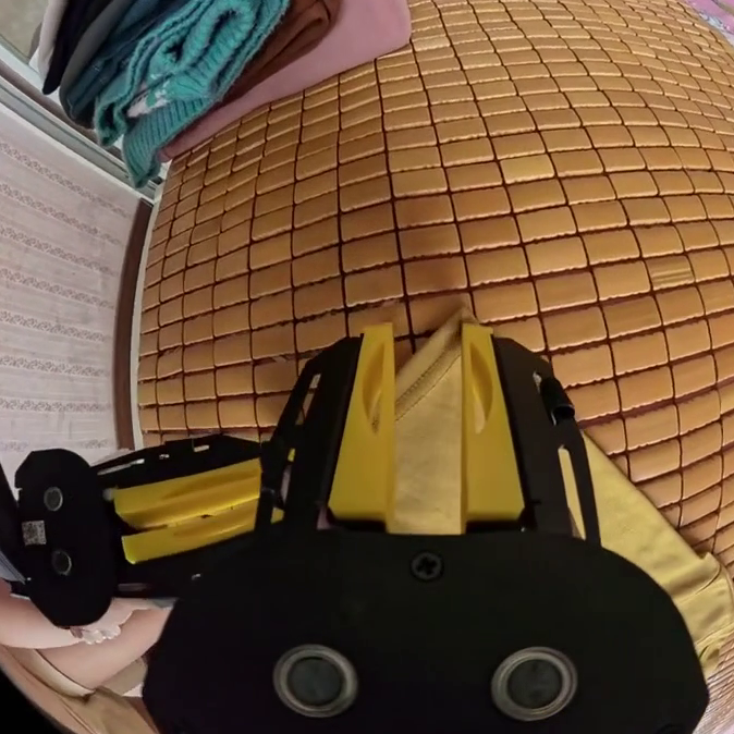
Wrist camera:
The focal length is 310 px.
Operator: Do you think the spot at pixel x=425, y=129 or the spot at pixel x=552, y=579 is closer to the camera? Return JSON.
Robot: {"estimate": "spot at pixel x=552, y=579"}
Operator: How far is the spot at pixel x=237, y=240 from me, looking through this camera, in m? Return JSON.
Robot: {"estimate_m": 0.202}
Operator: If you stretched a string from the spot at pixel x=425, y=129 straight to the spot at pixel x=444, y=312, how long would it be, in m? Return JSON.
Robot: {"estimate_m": 0.124}
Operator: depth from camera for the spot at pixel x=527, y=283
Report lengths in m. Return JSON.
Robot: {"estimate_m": 0.136}
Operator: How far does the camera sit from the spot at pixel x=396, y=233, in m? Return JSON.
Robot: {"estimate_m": 0.162}
